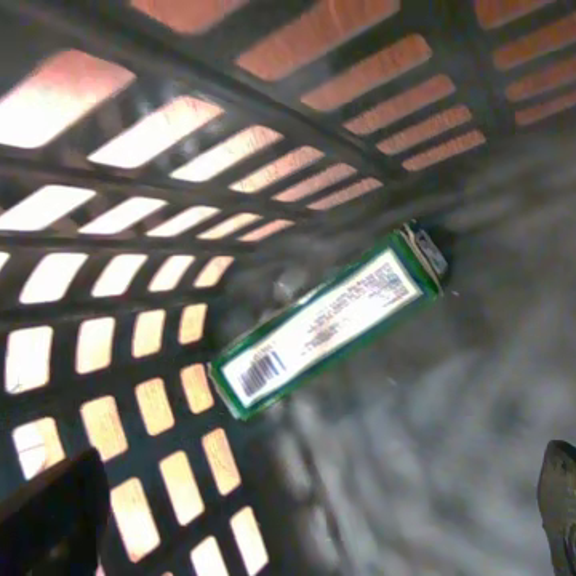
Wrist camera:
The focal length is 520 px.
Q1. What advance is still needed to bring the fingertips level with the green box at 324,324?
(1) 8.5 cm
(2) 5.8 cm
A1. 1

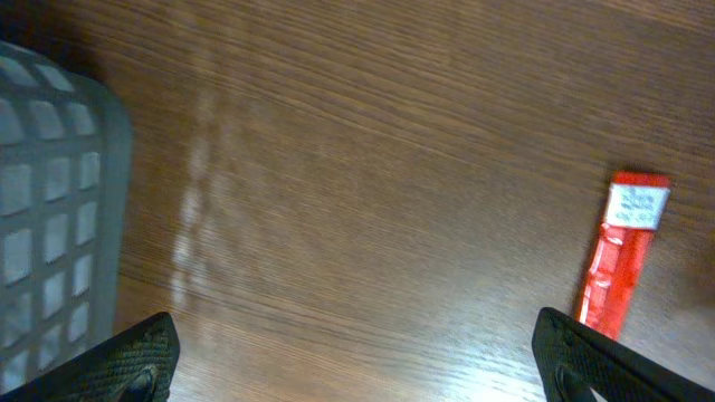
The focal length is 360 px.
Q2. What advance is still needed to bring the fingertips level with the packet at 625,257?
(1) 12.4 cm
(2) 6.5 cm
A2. 1

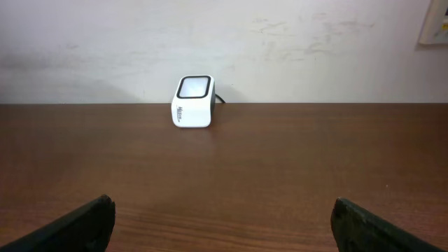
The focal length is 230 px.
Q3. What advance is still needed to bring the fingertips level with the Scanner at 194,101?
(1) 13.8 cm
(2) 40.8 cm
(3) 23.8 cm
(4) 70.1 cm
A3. 2

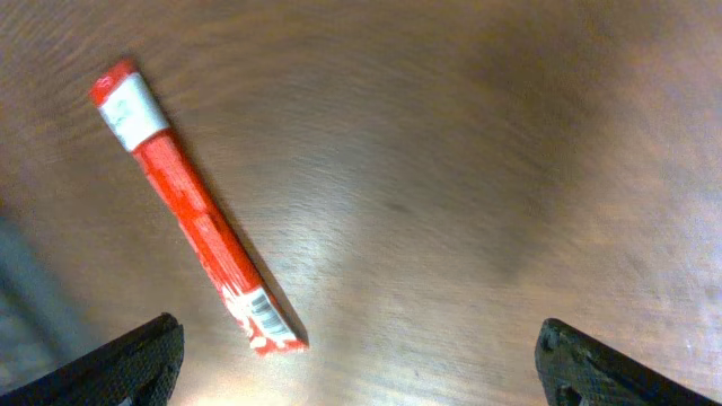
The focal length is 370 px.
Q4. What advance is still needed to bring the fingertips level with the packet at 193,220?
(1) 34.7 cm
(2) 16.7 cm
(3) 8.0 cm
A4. 3

